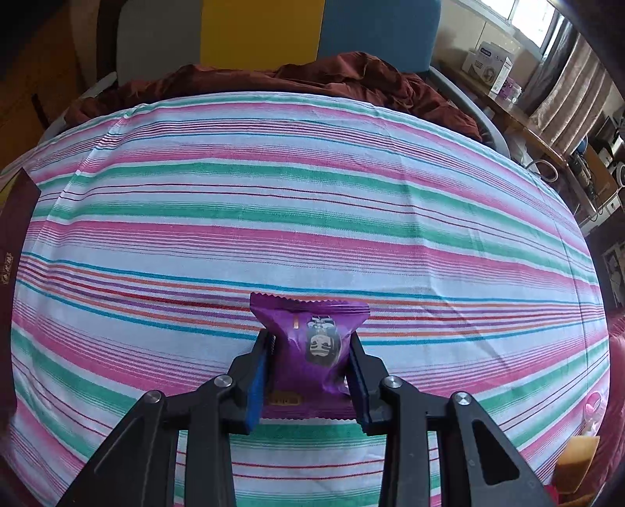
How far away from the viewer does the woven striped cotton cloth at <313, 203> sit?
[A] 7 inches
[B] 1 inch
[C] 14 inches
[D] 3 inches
A
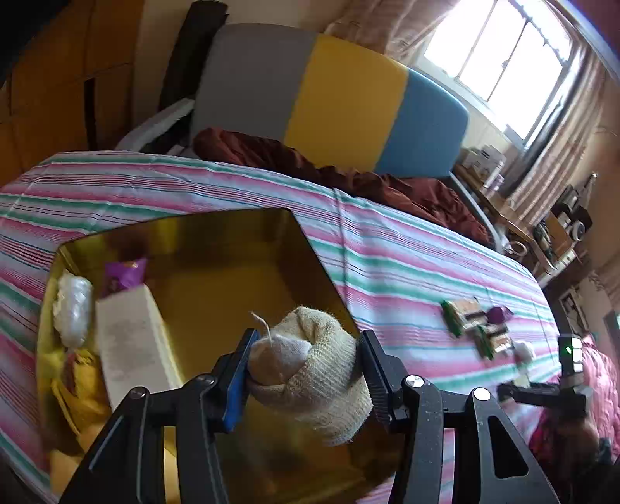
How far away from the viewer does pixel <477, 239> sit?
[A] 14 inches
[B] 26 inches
B
